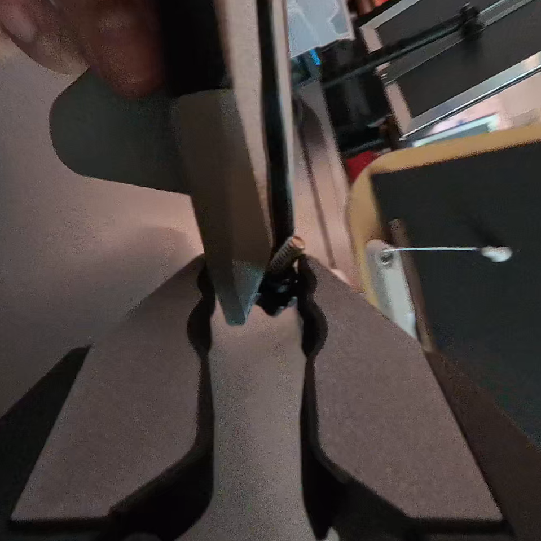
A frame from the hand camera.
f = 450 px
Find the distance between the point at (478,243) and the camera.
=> 33.3 cm
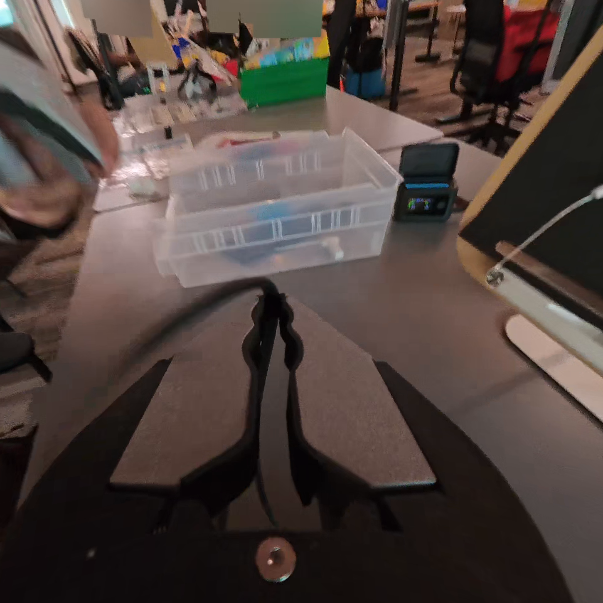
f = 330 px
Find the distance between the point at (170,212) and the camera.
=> 48.3 cm
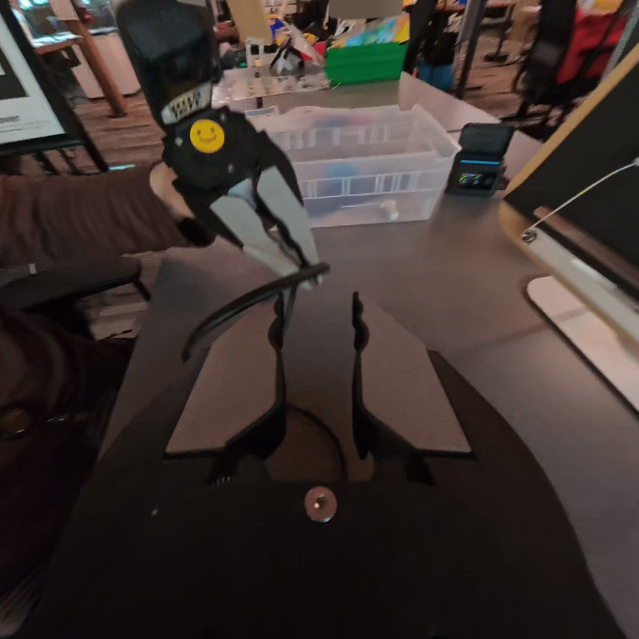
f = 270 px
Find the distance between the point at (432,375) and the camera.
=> 8.3 cm
